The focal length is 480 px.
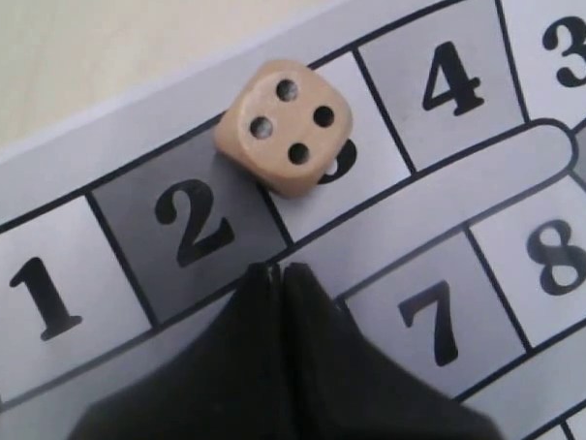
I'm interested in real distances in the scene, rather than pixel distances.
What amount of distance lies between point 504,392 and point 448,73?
101 millimetres

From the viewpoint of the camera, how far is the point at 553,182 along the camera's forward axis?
154 mm

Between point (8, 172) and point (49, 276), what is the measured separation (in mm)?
32

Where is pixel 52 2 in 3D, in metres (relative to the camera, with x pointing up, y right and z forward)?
(0.063, -0.070, 0.136)

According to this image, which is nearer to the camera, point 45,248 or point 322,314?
point 322,314

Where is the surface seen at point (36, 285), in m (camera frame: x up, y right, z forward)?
(-0.018, -0.073, 0.137)

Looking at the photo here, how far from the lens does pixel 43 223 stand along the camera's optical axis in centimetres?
13.7

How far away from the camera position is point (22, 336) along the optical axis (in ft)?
0.448

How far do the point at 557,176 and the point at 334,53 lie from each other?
0.081 metres

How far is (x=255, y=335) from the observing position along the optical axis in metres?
0.082

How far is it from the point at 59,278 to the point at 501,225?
0.134 m

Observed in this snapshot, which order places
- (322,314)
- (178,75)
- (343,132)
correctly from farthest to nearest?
(178,75)
(343,132)
(322,314)

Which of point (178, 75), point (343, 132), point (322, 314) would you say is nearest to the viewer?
point (322, 314)

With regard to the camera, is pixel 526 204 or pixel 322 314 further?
pixel 526 204

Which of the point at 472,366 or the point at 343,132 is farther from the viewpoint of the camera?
the point at 472,366

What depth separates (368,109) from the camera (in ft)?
0.481

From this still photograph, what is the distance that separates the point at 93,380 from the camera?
0.456 ft

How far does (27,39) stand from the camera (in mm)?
135

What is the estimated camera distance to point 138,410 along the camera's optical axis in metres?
0.056

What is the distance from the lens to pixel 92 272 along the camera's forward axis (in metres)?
0.138

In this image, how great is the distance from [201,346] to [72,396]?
0.272 ft

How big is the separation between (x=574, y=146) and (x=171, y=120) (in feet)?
0.417

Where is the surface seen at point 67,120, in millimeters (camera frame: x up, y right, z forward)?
(29, -65, 137)
